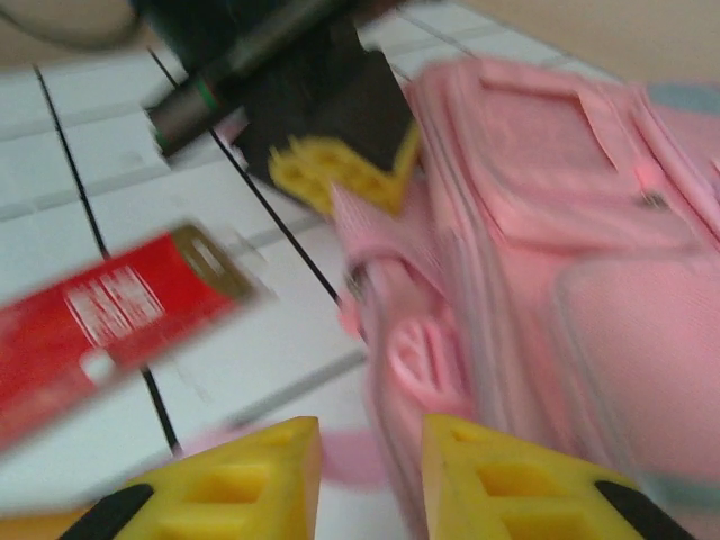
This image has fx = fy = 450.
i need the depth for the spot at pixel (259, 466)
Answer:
7.0 cm
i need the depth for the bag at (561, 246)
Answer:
19.7 cm
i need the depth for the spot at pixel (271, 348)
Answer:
22.1 cm
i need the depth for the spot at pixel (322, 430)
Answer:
19.5 cm
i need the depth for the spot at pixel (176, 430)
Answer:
19.1 cm
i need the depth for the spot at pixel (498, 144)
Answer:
24.1 cm
